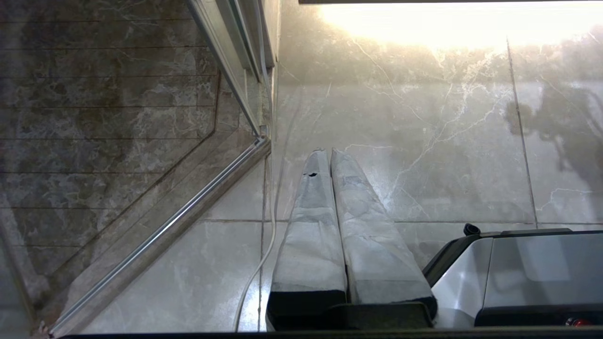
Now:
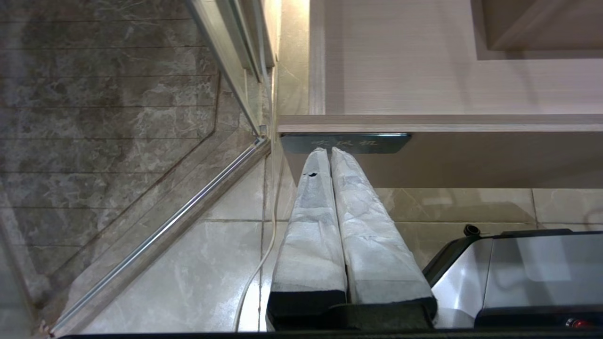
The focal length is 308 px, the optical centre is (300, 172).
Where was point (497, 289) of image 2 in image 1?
[496, 289]
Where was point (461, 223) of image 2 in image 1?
[461, 223]
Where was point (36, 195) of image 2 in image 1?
[36, 195]
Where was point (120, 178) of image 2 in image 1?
[120, 178]
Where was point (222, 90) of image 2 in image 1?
[222, 90]
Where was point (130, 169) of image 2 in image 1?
[129, 169]
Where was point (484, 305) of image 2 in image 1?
[484, 304]
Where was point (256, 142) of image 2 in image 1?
[256, 142]
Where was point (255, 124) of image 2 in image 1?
[255, 124]
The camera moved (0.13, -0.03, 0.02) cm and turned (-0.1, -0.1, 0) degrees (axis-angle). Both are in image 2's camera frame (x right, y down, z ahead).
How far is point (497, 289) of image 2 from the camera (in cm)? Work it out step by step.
In image 1: (496, 289)
Lens distortion: small
With the camera's turn undone = (496, 289) rotated by (0.1, 0.1, 0) degrees = (497, 289)
Disparity in x = 497 − 497 = 0 px, too small to triangulate
Depth by eye ≈ 36.7 cm
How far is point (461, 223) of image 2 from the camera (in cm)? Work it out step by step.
In image 1: (461, 223)
Lens distortion: small
With the camera's turn undone = (461, 223) rotated by (0.1, 0.1, 0) degrees = (462, 222)
Disparity in x = 462 − 461 = 1 px, too small to triangulate
Depth by eye ≈ 61.0 cm
